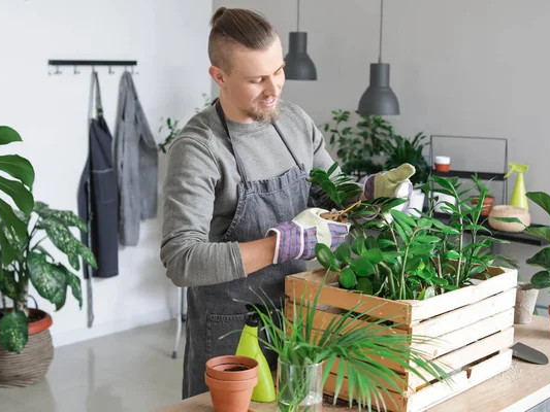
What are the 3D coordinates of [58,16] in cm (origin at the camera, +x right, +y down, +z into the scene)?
(-127, -111, 475)

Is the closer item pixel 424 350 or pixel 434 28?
pixel 424 350

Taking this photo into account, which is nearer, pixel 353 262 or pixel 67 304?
pixel 353 262

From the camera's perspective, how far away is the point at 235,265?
6.36 ft

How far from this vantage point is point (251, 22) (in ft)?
6.76

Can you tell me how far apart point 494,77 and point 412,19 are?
630 mm

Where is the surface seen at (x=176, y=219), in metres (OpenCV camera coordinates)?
(-0.24, 0.03, 2.01)

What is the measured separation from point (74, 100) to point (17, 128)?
420mm

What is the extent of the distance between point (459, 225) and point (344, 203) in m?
0.38

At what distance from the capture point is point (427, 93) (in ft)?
14.9

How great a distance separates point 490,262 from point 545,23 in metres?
2.47

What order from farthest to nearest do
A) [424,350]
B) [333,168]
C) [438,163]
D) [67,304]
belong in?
[67,304] → [438,163] → [333,168] → [424,350]

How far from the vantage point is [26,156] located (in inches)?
185

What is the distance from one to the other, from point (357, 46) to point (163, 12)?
1374 millimetres

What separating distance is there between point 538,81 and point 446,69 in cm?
54

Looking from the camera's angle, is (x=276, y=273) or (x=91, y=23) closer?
(x=276, y=273)

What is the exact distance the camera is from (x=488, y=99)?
4268 mm

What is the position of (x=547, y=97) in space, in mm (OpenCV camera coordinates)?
(1369, -547, 4034)

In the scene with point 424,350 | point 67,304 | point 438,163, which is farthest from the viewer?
point 67,304

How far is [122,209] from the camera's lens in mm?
5133

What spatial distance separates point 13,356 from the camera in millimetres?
4310

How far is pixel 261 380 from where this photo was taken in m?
1.76

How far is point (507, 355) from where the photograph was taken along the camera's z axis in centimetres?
197
